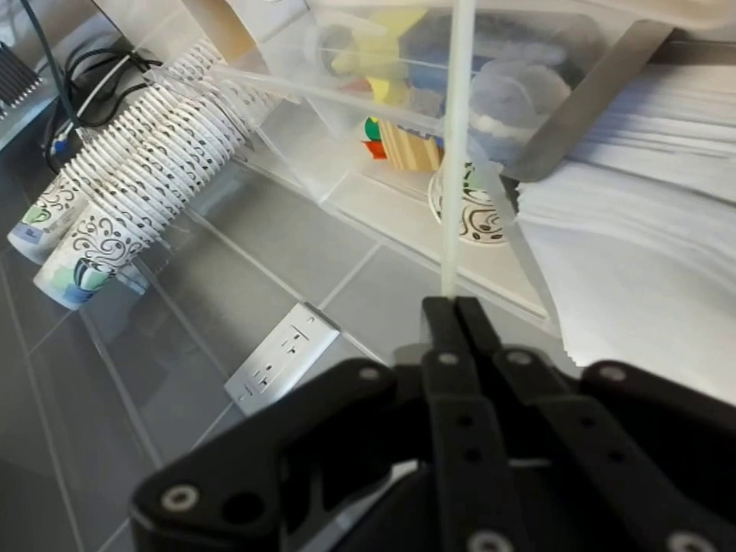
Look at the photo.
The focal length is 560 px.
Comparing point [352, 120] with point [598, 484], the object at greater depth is point [352, 120].
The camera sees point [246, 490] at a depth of 8.7 centimeters.
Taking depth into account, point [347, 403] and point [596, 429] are 4.4 centimeters apart.
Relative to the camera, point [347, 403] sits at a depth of 10.9 centimeters.
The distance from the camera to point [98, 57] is 131.2 centimeters.
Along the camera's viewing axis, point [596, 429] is 9.6 centimeters out.
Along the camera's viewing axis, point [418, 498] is 8.7 centimeters out.
